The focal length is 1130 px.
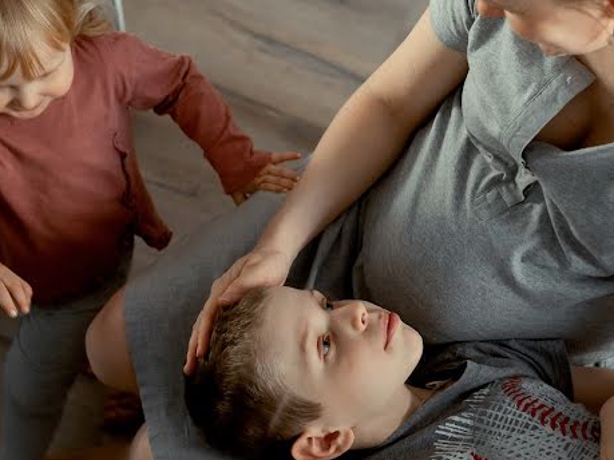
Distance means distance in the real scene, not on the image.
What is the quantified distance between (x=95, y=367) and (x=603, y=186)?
0.65 metres

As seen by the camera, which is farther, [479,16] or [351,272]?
[351,272]

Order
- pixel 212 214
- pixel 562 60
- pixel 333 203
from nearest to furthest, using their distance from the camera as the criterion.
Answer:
1. pixel 562 60
2. pixel 333 203
3. pixel 212 214

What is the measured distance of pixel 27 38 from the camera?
1198mm

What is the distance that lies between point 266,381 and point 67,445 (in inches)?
23.5

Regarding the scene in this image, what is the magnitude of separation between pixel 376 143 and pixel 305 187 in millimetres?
101

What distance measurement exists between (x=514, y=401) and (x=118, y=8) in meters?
1.12

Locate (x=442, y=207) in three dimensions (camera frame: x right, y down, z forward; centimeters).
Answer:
(15, -2, 126)

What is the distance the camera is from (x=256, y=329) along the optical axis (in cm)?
120

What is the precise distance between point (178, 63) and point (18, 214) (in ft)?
0.92

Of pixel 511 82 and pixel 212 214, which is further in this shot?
pixel 212 214

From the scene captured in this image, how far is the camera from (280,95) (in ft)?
6.84

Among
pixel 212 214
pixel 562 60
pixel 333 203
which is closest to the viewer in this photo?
pixel 562 60

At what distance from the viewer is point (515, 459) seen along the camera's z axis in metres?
1.22

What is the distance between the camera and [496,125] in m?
1.20

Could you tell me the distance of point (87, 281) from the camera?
150cm

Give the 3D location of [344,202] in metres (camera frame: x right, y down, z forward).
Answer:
(0.04, -0.03, 1.35)

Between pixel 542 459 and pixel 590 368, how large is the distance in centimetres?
17

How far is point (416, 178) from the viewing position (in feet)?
4.28

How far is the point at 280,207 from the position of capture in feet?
4.47

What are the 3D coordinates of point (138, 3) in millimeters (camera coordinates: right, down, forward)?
(-332, -447, 2206)

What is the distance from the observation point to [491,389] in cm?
126
